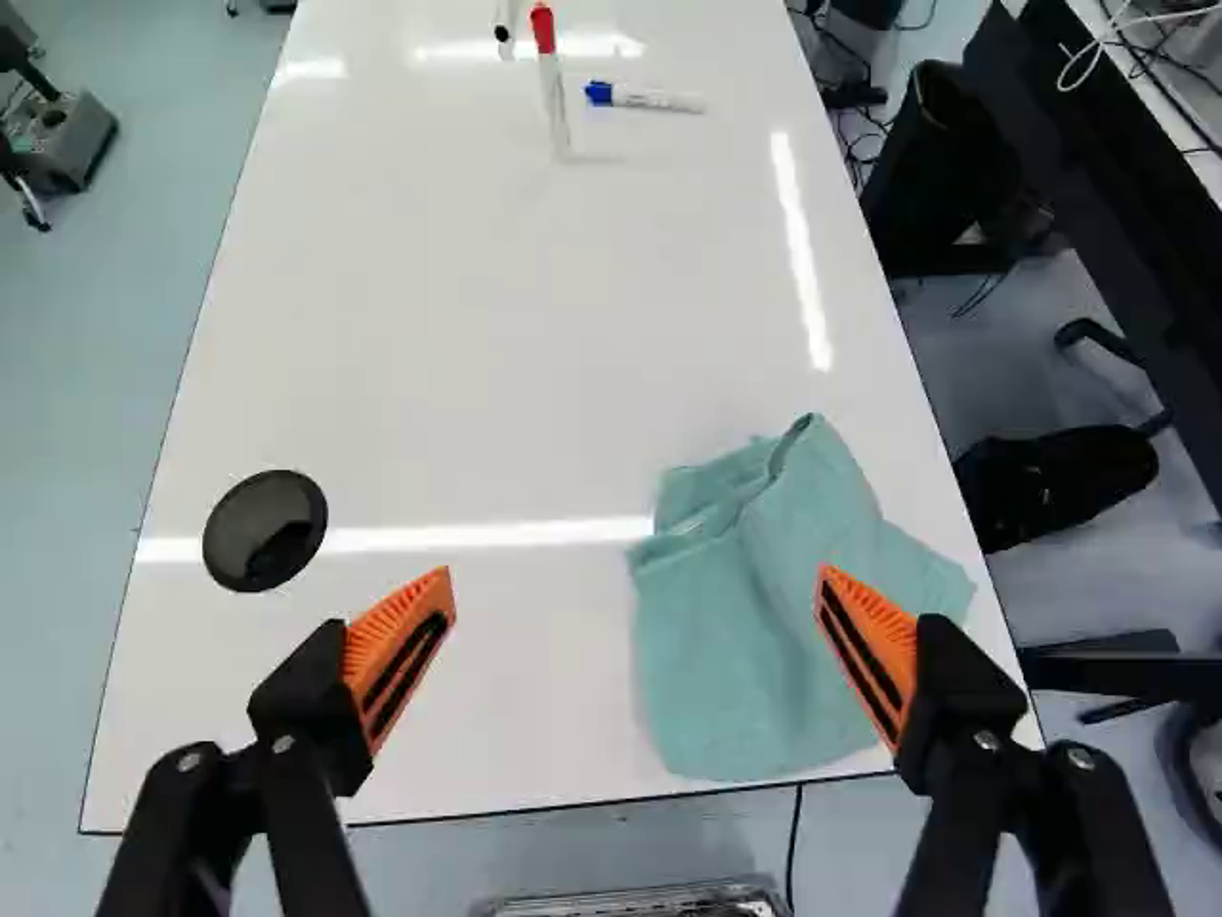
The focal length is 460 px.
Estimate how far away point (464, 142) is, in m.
0.456
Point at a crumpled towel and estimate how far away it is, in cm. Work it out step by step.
Position in the image: (757, 639)
Endpoints: (727, 452), (850, 753)
Size in pixels = sqrt((850 - 727)**2 + (753 - 452)**2) = 325 px
Physical size ~ 18.6 cm
Depth = focal length * physical size / size in pixels = 460 * 18.6 / 325 = 26.3 cm
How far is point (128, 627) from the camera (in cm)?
30.4
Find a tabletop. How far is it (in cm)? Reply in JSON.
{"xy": [442, 304], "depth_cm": 39.0}
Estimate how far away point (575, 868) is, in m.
0.885
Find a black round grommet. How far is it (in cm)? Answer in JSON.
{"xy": [266, 532], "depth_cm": 32.5}
